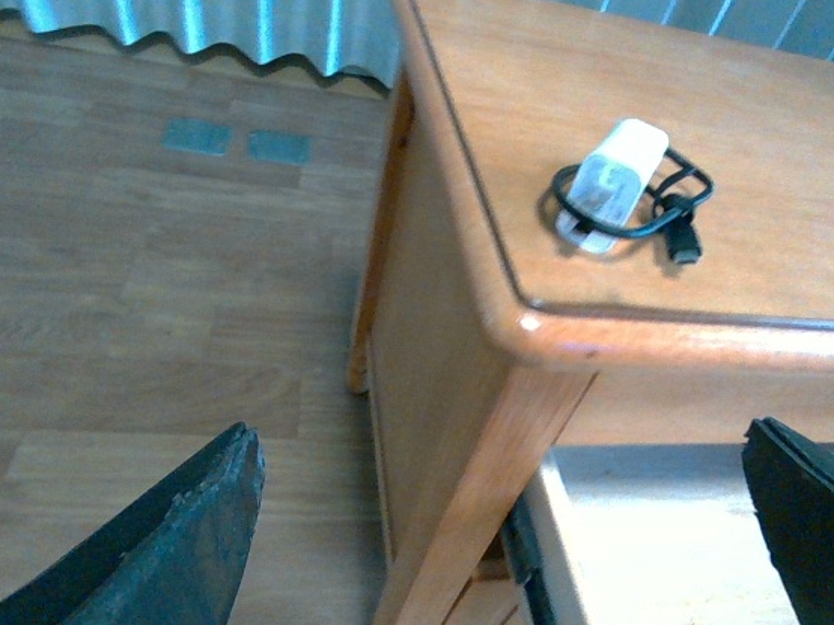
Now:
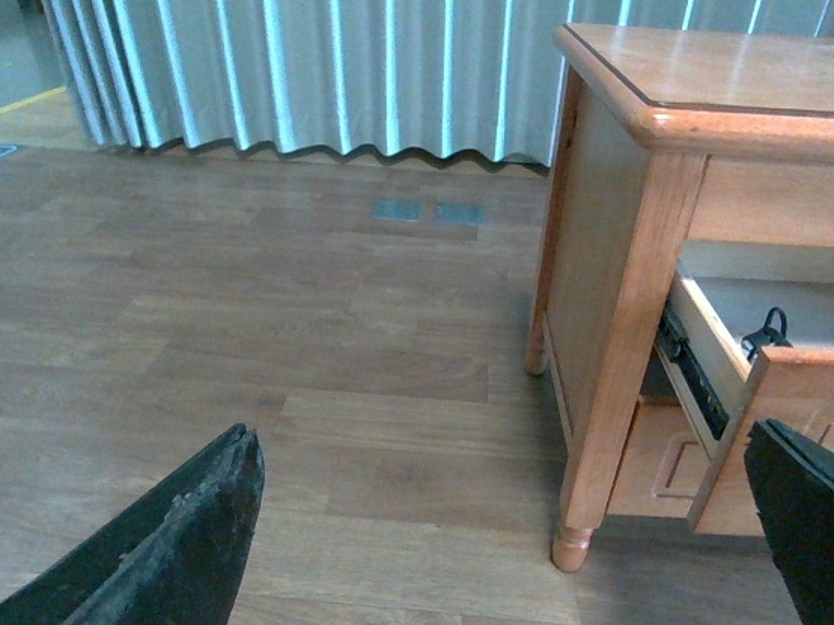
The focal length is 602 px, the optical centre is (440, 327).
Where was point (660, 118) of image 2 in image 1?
[533, 328]
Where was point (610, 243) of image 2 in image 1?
[443, 389]
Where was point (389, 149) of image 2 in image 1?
[190, 45]
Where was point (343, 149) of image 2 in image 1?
[126, 38]
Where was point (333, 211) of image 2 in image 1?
[108, 134]
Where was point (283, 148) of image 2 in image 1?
[35, 25]
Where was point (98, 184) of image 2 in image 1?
out of view
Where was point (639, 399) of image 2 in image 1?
[471, 576]
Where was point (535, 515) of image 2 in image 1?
[346, 604]
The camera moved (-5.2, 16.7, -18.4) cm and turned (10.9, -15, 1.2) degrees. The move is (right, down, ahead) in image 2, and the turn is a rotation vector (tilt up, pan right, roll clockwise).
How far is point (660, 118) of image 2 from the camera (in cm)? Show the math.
Match in image 1: (533, 328)
Lens distortion: small
With the camera's turn undone = (533, 328) rotated by (-10.9, 15, -1.2) degrees = (711, 446)
Parallax in y = 446 - 118 = 328 px
Pixels from centre = 446 - 327 = 119 px
Depth = (focal length × move down - pixels from centre × move ahead) / parallax = (602 × 16.7 - 119 × (-18.4)) / 328 = (10053.4 - (-2189.6)) / 328 = 12243 / 328 = 37.3 cm
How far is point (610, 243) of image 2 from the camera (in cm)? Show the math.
Match in image 1: (443, 389)
Lens distortion: small
With the camera's turn undone = (443, 389) rotated by (-10.9, 15, -1.2) degrees = (611, 512)
Parallax in y = 512 - 243 = 269 px
Pixels from centre = 512 - 327 = 185 px
Depth = (focal length × move down - pixels from centre × move ahead) / parallax = (602 × 16.7 - 185 × (-18.4)) / 269 = (10053.4 - (-3404)) / 269 = 13457.4 / 269 = 50.0 cm
